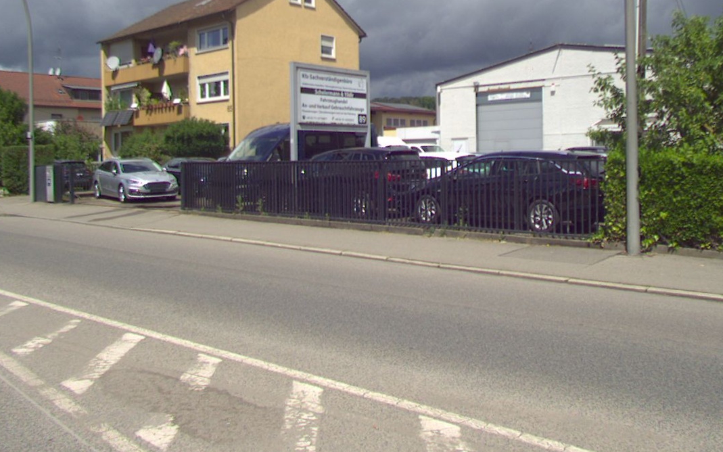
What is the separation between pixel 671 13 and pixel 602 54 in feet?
74.1

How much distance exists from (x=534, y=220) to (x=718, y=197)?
11.4 feet

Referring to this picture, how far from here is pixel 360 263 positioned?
1040 cm

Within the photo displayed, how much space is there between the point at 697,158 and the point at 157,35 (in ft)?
123

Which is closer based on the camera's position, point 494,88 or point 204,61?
point 494,88

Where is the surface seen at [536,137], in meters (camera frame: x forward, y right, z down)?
(33.88, 8.95, -4.40)

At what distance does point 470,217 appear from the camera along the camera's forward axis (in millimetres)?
12943

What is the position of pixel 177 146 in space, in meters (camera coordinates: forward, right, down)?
(34.57, -9.37, -3.97)

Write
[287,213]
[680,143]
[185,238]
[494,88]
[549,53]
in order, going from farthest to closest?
[494,88]
[549,53]
[287,213]
[185,238]
[680,143]

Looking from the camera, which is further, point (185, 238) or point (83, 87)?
point (83, 87)

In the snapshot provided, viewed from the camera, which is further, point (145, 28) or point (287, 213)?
point (145, 28)

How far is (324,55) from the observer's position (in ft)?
144

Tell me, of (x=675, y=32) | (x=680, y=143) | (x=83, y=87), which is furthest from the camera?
(x=83, y=87)

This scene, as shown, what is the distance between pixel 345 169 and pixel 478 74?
2344 centimetres

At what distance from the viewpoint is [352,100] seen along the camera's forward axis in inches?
687

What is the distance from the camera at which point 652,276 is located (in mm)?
8501

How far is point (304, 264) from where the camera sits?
33.9 ft

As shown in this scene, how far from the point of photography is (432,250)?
11.2 metres

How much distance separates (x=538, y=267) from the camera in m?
9.37

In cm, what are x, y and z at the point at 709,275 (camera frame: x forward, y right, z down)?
(837, 433, 59)

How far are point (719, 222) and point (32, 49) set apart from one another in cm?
2355

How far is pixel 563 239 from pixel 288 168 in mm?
6939

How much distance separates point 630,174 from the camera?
9.81 meters
